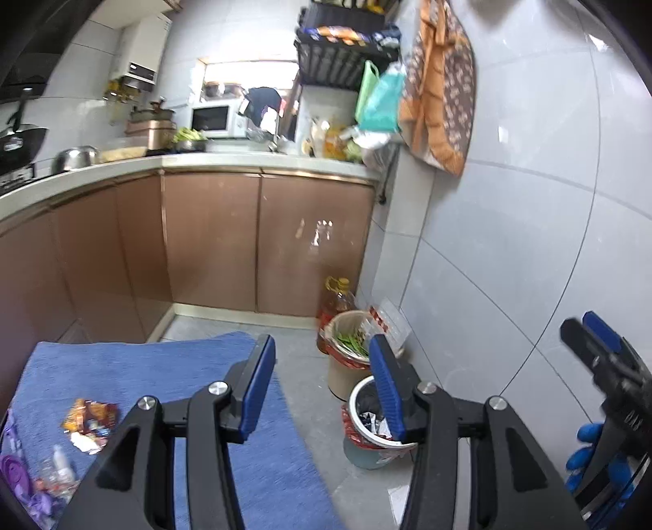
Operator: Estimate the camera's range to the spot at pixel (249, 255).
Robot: 103.6 cm
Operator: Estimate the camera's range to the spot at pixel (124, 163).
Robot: 56.4 cm
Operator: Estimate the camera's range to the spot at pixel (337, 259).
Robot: 107.3 cm
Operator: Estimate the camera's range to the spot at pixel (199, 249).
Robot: 100.4 cm
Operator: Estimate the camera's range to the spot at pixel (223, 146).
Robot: 124.7 cm
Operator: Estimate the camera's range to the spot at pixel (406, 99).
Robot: 55.9 cm
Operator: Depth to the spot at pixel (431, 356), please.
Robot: 70.3 cm
